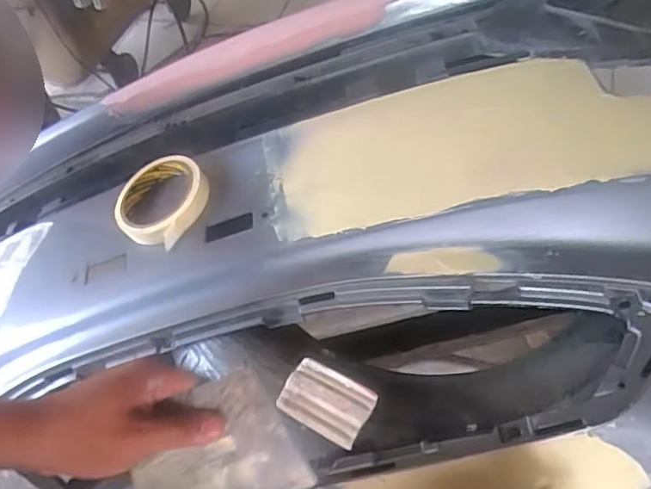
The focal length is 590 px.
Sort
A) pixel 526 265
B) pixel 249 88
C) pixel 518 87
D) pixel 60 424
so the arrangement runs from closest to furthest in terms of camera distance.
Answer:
1. pixel 60 424
2. pixel 526 265
3. pixel 518 87
4. pixel 249 88

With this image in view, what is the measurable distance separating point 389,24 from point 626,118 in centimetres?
32.0

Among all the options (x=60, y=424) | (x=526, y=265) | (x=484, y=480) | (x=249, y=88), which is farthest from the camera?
(x=249, y=88)

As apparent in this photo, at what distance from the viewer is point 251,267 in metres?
0.520

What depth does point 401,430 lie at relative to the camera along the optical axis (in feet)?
1.537

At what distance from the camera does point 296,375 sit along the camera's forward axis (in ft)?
1.573

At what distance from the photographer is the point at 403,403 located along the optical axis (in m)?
0.486

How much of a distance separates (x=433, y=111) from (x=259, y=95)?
21.9 cm

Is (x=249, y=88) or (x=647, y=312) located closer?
(x=647, y=312)

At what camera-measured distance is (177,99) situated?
29.49 inches

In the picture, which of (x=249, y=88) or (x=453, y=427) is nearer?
(x=453, y=427)

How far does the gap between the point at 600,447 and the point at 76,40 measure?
1989 millimetres

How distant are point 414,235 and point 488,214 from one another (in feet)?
0.196

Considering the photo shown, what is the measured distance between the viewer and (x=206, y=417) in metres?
0.386

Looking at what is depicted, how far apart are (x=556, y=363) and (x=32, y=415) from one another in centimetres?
40.5

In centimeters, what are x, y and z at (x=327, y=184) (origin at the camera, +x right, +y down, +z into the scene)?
(0.1, -5.5, 53.7)

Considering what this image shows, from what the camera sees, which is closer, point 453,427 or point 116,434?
point 116,434

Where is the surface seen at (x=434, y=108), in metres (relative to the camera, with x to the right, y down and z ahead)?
(0.101, -0.127, 0.554)

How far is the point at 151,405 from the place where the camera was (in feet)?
1.268

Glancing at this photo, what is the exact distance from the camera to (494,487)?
16.84 inches

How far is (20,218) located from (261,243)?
0.435 meters

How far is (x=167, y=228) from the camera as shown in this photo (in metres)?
0.546

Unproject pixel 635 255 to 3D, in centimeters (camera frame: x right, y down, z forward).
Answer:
(23.7, 0.8, 46.4)
